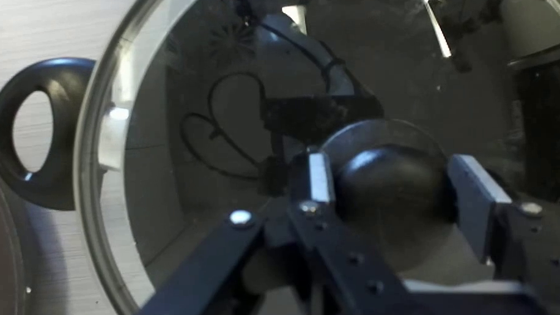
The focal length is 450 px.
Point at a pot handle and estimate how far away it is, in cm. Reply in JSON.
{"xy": [64, 115], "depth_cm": 23.5}
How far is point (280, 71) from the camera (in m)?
0.203
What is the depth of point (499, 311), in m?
0.091
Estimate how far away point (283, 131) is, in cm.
20.6
